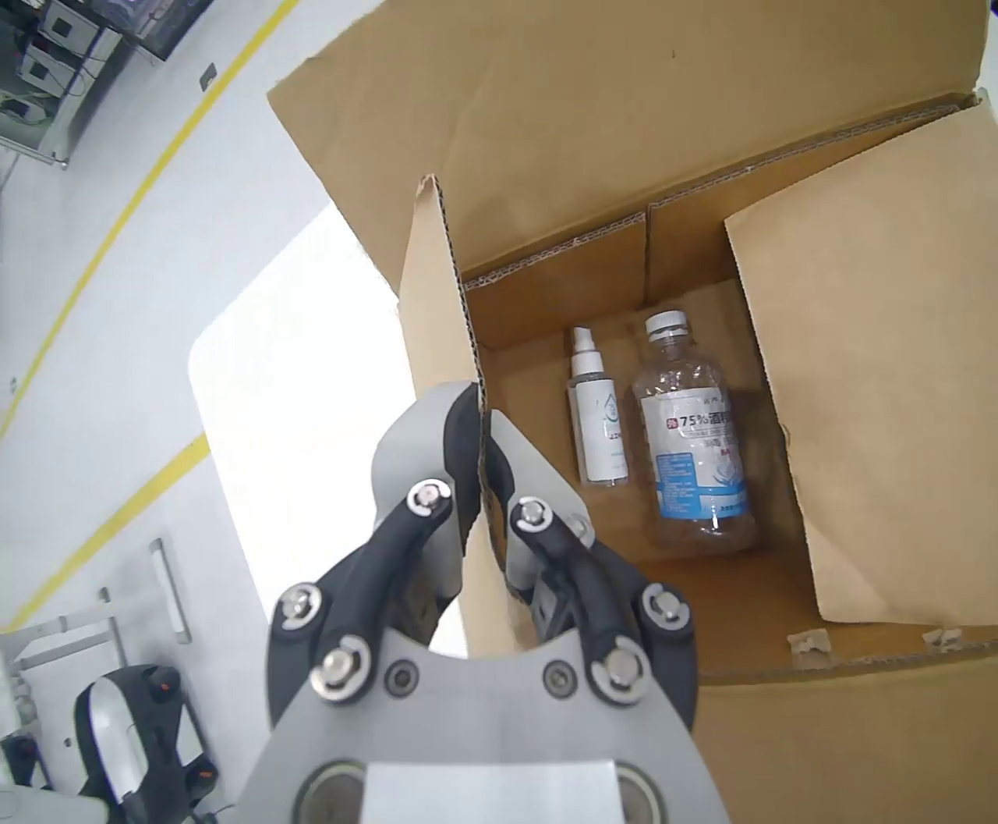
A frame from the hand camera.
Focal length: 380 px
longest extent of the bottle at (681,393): 17.8 centimeters
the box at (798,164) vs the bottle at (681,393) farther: The bottle
